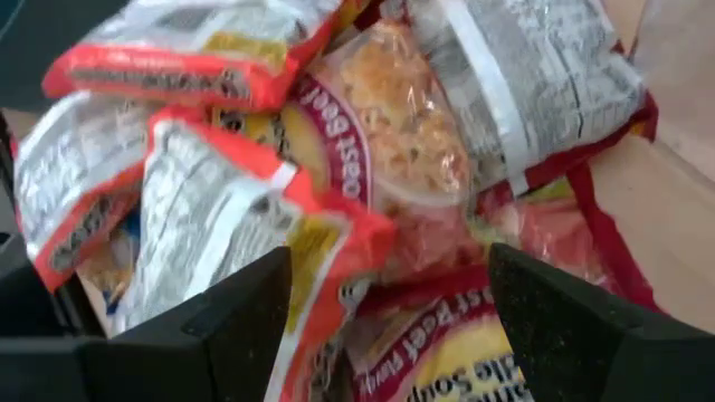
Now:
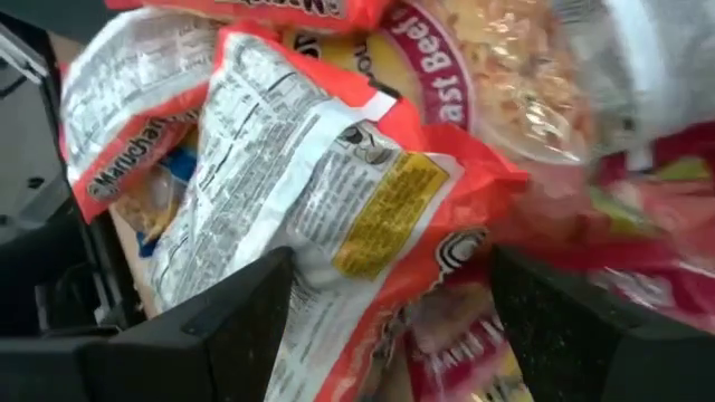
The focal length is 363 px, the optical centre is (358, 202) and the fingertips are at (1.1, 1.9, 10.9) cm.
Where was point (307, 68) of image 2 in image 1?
[224, 149]
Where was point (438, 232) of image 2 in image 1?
[338, 278]
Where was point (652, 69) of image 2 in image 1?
[510, 116]
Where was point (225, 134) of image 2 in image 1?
[160, 211]
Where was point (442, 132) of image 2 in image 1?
[333, 196]
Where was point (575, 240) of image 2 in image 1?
[462, 264]
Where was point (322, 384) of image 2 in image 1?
out of view
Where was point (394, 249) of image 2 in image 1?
[306, 296]
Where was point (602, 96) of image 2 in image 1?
[478, 139]
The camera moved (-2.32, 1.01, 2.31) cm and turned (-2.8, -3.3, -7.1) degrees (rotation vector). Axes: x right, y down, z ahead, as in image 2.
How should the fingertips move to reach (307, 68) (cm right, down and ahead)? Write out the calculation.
Match in image 1: (224, 149)
Lens distortion: small
With the camera's turn undone = (224, 149) rotated by (2.8, 3.3, 7.1) degrees = (255, 117)
Parallax in x = 255 − 307 = -52 px
Pixels from centre = 255 − 358 = -103 px
Depth = (focal length × move right − pixels from centre × move ahead) ÷ parallax = (363 × (-2.32) − (-103) × 2.31) ÷ (-52) = (-842.16 − (-237.93)) ÷ (-52) = -604.23 ÷ (-52) = 11.6 cm
Right of the camera = (x − centre x) × depth ÷ focal length = (307 − 358) × 11.6 ÷ 363 = -1.6 cm
Down from the camera = (y − centre y) × depth ÷ focal length = (68 − 202) × 11.6 ÷ 363 = -4.3 cm
Offset = (right, down, depth) − fingertips = (-1.6, -4.3, 11.6) − (1.1, 1.9, 10.9) = (-2.7, -6.2, 0.7) cm
Would the fingertips close on that exact spot? no
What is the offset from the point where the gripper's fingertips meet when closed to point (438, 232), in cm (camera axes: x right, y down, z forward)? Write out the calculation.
Match in image 1: (338, 278)
Lens distortion: small
With the camera's turn undone = (338, 278) rotated by (2.8, 3.3, 7.1) degrees = (351, 258)
Parallax in x = 351 − 438 = -87 px
Pixels from centre = 351 − 358 = -7 px
Depth = (focal length × move right − pixels from centre × move ahead) ÷ parallax = (363 × (-2.32) − (-7) × 2.31) ÷ (-87) = (-842.16 − (-16.17)) ÷ (-87) = -825.99 ÷ (-87) = 9.5 cm
Right of the camera = (x − centre x) × depth ÷ focal length = (438 − 358) × 9.5 ÷ 363 = 2.1 cm
Down from the camera = (y − centre y) × depth ÷ focal length = (232 − 202) × 9.5 ÷ 363 = 0.8 cm
Offset = (right, down, depth) − fingertips = (2.1, 0.8, 9.5) − (1.1, 1.9, 10.9) = (1.0, -1.1, -1.4) cm
Would the fingertips close on that exact spot? maybe
